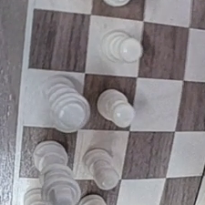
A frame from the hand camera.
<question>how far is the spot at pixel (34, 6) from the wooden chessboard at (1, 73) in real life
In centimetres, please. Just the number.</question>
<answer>3.8</answer>
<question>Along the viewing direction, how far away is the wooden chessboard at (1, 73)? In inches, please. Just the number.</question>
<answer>5.9</answer>
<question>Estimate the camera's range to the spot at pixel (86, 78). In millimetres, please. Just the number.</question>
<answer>162</answer>
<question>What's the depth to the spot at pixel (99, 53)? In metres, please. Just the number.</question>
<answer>0.161</answer>
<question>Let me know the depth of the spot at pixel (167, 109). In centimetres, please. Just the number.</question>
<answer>17.9</answer>
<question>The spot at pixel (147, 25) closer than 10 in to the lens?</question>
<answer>yes</answer>
